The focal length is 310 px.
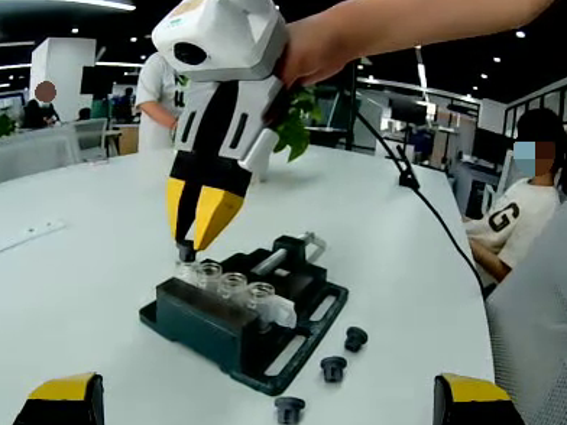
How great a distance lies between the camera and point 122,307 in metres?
0.239

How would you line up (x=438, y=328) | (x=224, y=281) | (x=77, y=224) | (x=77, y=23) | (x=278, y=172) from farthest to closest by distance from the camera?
1. (x=77, y=23)
2. (x=278, y=172)
3. (x=77, y=224)
4. (x=438, y=328)
5. (x=224, y=281)

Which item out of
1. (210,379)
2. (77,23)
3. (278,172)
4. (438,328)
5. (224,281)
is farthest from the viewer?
(77,23)

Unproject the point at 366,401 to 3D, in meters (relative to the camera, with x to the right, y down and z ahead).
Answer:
(0.058, 0.124, 0.171)

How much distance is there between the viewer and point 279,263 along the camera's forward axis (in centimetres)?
28.3

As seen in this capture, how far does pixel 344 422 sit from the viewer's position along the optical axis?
15.4 cm

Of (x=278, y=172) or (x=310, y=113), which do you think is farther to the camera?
(x=278, y=172)

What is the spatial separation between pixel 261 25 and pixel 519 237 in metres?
0.936

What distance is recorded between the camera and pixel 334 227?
0.499 metres

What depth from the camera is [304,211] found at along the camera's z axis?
56.4 cm

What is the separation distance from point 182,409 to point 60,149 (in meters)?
1.117

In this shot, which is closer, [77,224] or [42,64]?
[77,224]

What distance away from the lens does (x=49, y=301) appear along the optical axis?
8.80 inches

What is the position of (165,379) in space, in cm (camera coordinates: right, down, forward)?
(-7.9, 11.1, 17.2)

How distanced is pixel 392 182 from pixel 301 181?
0.366 m

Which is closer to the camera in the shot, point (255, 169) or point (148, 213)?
point (255, 169)

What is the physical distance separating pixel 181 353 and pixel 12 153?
1.038 m

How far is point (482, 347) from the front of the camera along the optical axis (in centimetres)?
22.4

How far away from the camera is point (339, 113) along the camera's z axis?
6.334ft

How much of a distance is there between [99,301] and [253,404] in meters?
0.179

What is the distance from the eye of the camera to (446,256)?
43.2 centimetres

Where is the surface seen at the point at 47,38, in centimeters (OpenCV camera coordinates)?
(-425.8, -347.5, 372.7)

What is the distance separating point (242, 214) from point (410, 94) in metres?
6.406
